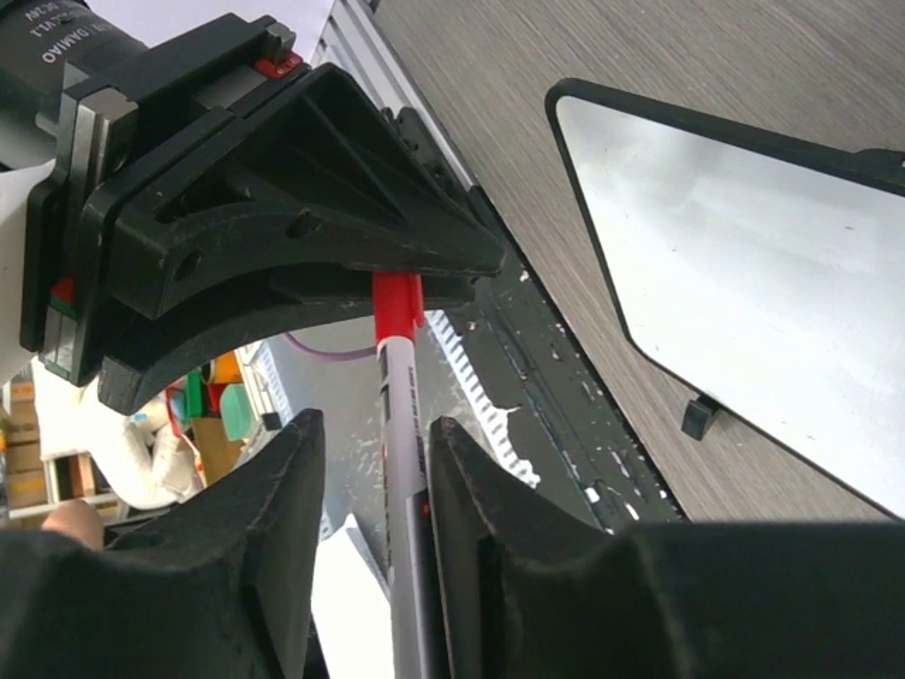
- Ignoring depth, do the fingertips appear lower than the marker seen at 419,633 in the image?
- No.
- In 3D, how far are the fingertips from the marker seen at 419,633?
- My estimate: 2.2in.
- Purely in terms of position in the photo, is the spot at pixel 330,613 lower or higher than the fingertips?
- In the photo, the spot at pixel 330,613 appears lower than the fingertips.
